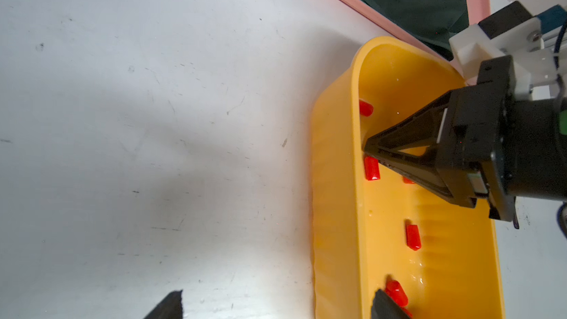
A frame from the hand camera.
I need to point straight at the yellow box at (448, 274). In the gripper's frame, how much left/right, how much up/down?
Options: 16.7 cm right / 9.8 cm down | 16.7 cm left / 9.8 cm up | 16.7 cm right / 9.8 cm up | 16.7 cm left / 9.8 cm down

16.7 cm right / 9.8 cm down

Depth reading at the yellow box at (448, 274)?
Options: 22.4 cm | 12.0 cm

22.4 cm

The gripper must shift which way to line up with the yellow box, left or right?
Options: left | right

right

